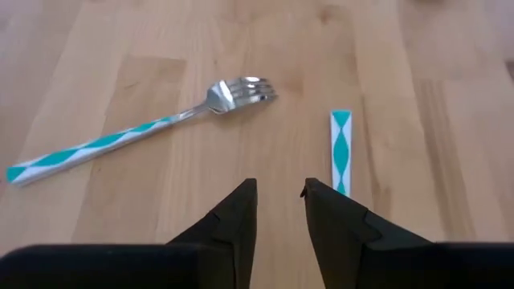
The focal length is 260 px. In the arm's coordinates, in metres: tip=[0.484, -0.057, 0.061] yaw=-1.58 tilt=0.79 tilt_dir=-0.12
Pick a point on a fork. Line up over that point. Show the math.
Fork: at (144, 127)
Where the gripper would land: (265, 217)
Gap right in the image ≈ -0.083 m
Gap up in the image ≈ 0.057 m
Image right, in the arm's axes = (cos(yaw), sin(yaw)) = (cos(-1.58), sin(-1.58)) = (-0.009, -1.000)
Image up, in the arm's axes = (-sin(yaw), cos(yaw)) = (1.000, -0.009)
Move = gap right × image right + gap up × image up = -0.083 × (-0.009, -1.000) + 0.057 × (1.000, -0.009) = (0.058, 0.082) m
New position = tip + move = (0.484, -0.057) + (0.058, 0.082) = (0.542, 0.025) m
Distance to move = √(0.058² + 0.082²) = 0.100 m
Lined up before the move (within 0.02 m)? 0.100 ≥ 0.02, so no
